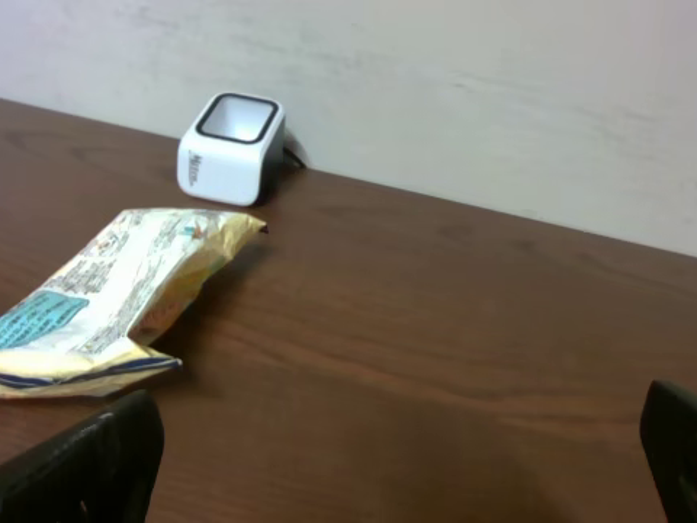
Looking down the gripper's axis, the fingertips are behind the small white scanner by 415mm.
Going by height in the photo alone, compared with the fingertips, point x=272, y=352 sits higher.
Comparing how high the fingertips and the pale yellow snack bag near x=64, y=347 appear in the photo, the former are lower.
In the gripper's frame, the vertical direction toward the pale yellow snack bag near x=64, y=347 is down.
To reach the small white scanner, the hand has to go left.
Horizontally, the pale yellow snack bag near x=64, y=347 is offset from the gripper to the left.
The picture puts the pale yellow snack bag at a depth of 248mm.
